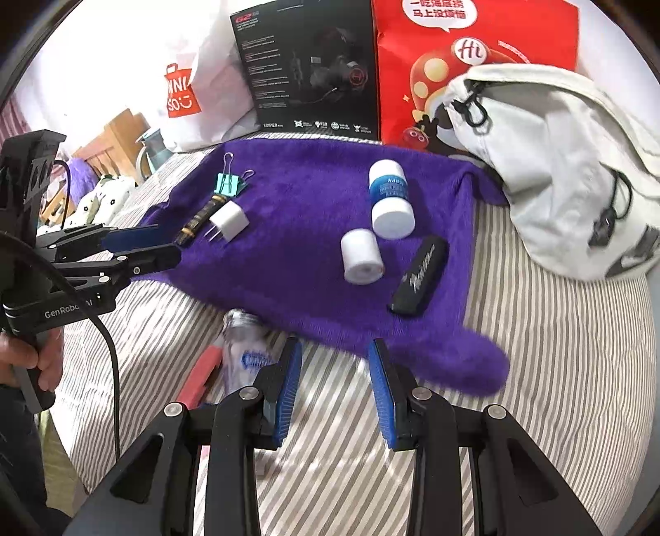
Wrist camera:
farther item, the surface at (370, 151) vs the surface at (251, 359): surface at (370, 151)
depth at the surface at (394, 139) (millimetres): 285
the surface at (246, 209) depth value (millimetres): 263
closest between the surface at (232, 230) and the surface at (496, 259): surface at (496, 259)
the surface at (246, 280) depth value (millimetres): 213
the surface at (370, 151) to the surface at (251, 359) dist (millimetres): 233
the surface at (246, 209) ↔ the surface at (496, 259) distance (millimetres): 262
